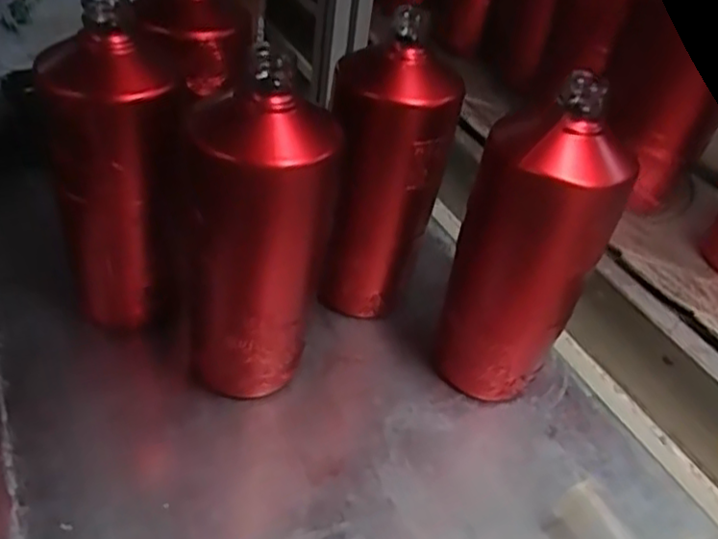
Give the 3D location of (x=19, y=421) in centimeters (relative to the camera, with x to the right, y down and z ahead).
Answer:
(-21.0, 9.4, 40.5)

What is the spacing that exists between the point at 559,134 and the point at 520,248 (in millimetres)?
73

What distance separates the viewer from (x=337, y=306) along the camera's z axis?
1.678ft

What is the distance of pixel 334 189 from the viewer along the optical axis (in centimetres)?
37.4

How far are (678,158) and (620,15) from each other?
0.15 metres

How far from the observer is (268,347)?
0.41 meters

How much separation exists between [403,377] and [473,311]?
7.7 cm

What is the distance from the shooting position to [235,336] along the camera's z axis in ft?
1.35

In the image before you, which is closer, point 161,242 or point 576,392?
point 161,242

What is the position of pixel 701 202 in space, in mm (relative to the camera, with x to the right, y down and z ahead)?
(335, -65, 676)

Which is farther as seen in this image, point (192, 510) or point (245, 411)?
point (245, 411)

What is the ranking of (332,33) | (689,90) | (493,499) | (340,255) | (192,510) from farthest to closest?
(332,33), (689,90), (340,255), (493,499), (192,510)

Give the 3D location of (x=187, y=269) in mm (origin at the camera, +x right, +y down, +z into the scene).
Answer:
(-109, 0, 423)

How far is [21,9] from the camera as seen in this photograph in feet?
3.44

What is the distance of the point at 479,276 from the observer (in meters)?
0.44

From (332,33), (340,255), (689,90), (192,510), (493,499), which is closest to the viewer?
(192,510)

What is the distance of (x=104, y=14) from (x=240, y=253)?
0.18 meters

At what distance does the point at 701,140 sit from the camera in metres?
0.61

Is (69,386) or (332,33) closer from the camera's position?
(69,386)

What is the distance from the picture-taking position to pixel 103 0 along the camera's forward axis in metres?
0.40

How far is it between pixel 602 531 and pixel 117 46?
0.39m

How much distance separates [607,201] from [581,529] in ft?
0.61

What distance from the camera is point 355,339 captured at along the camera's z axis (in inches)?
20.11
